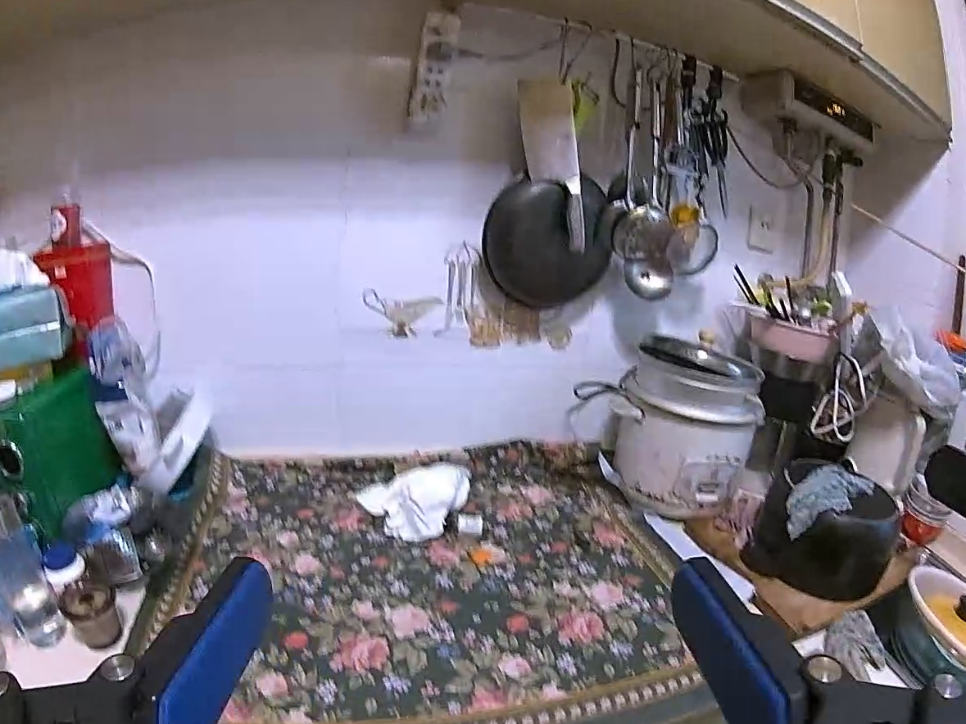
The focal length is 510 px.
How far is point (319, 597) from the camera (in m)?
0.57
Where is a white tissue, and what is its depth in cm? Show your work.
Pixel: (418, 502)
Opposite edges: (406, 472), (434, 537)
Span in the image = √((434 - 406)² + (537 - 472)²) = 71 px
Physical span ≈ 10.4 cm
Depth = focal length · physical span / span in the image = 510 · 10.4 / 71 = 74.7 cm
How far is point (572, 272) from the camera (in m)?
0.76
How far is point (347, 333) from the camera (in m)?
0.79
